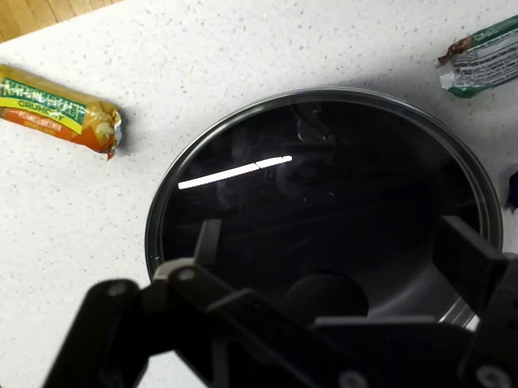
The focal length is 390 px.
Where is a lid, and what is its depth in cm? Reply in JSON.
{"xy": [327, 179], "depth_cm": 35.0}
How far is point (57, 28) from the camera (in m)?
0.312
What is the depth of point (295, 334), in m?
0.081
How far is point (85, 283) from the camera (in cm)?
41.7
